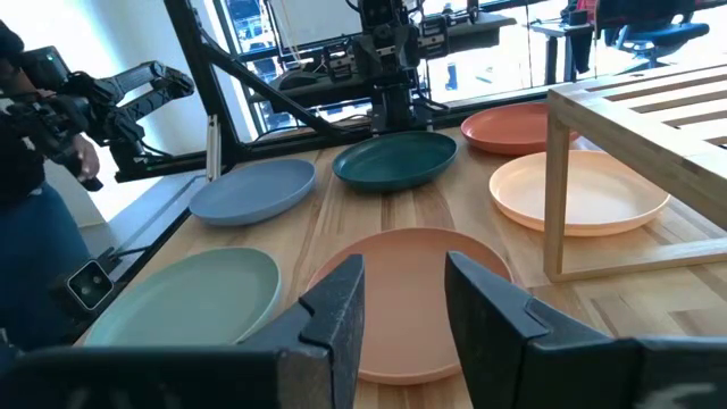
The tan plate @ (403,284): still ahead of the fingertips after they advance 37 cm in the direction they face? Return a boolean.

False

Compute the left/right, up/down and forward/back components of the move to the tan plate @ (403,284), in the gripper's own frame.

Right 2.1 cm, down 14.2 cm, forward 21.1 cm

